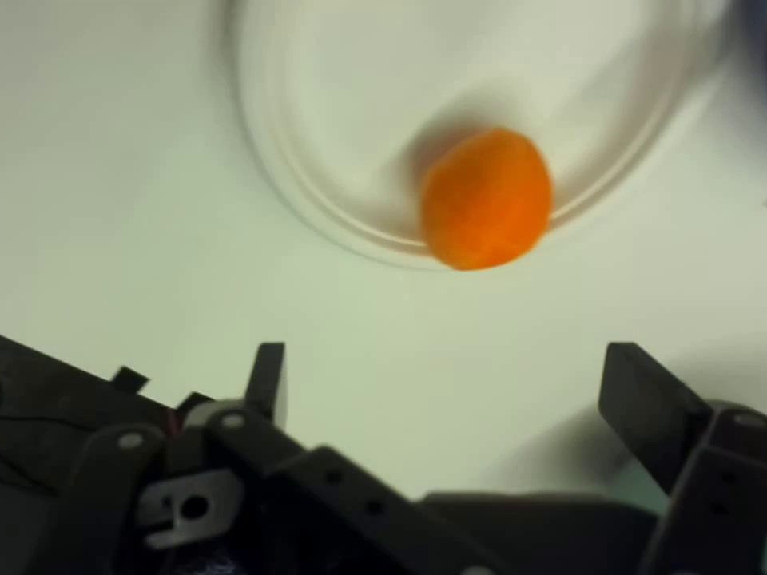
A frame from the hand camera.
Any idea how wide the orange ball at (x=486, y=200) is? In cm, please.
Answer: That'd be about 5.4 cm.
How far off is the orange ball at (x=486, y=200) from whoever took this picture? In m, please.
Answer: I'd say 0.221 m.
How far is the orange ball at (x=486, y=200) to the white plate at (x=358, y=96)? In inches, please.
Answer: I get 2.5 in.
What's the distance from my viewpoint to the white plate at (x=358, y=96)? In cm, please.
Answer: About 23.0 cm.
